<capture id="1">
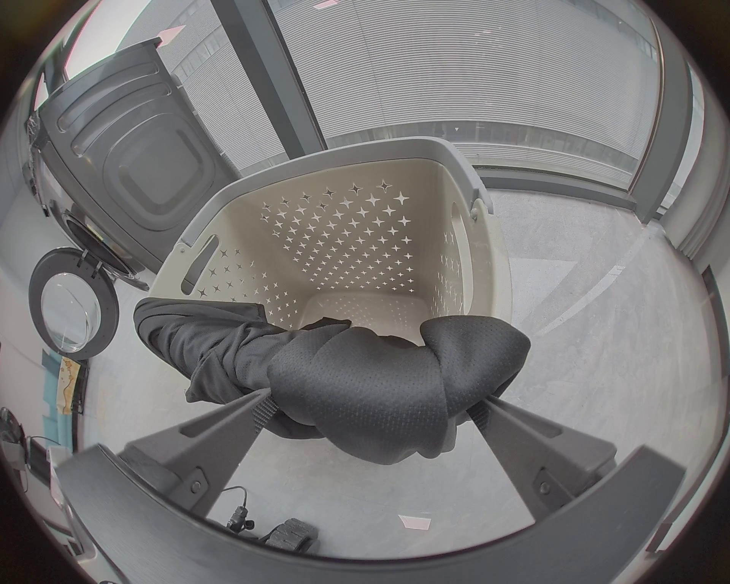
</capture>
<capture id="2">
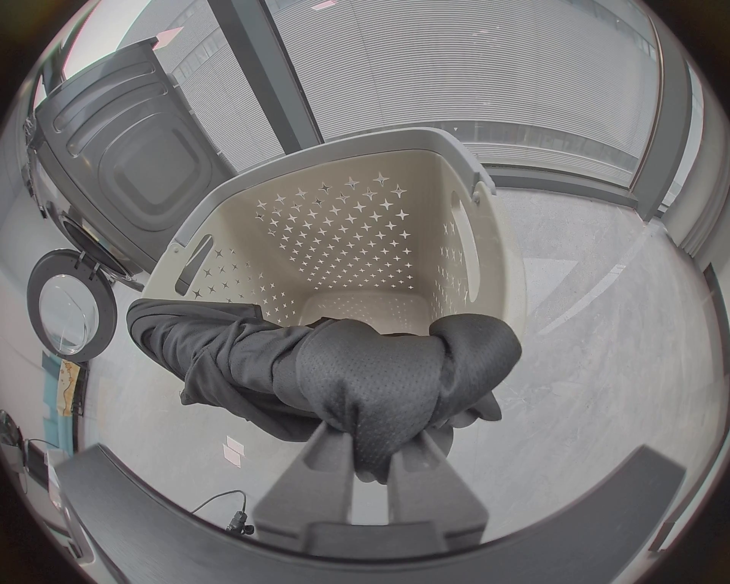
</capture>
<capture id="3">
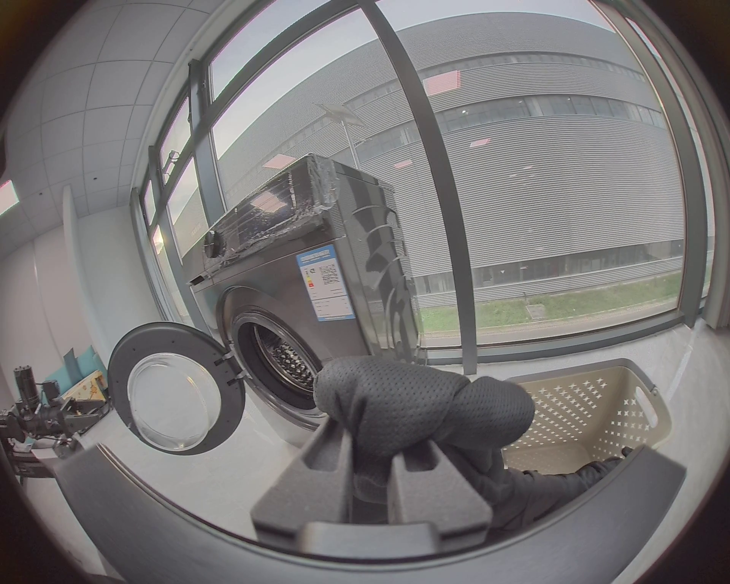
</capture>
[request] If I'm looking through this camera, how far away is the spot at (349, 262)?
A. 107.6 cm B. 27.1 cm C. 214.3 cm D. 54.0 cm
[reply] B
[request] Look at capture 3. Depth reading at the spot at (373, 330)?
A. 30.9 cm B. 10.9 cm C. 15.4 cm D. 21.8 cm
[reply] A
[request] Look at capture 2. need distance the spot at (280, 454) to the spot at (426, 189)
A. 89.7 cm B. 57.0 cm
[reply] B
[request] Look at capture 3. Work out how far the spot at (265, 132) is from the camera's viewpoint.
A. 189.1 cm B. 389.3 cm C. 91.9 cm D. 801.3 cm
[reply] C
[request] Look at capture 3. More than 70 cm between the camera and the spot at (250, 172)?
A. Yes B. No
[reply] A
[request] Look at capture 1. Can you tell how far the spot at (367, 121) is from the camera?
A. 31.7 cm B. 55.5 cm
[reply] B
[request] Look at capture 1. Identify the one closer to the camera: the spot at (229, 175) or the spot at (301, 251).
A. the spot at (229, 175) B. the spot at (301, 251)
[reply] B
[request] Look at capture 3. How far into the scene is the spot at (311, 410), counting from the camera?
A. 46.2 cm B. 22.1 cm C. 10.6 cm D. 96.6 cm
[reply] A
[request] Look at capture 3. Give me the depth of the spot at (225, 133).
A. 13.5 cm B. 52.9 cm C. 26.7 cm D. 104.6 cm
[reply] D
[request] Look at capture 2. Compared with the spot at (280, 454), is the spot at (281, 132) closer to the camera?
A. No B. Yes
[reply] A
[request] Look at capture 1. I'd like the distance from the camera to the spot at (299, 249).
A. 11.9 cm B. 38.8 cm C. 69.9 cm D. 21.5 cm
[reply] B
